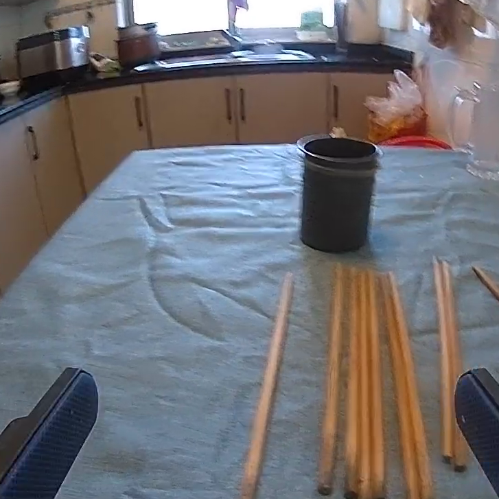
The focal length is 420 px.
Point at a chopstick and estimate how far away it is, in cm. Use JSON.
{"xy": [255, 453], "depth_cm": 22.0}
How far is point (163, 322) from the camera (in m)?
0.335
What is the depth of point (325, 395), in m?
0.266
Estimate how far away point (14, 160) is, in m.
1.200
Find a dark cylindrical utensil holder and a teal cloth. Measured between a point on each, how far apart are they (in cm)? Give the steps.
Dark cylindrical utensil holder: at (340, 168), depth ≈ 38.0 cm
Teal cloth: at (156, 289), depth ≈ 37.4 cm
Difference in the image plane ≈ 20.0 cm
Depth difference = 38.0 - 37.4 = 0.6 cm
Distance = √(difference in the image plane² + depth difference²) = √(20.0² + 0.6²) = 20.0 cm
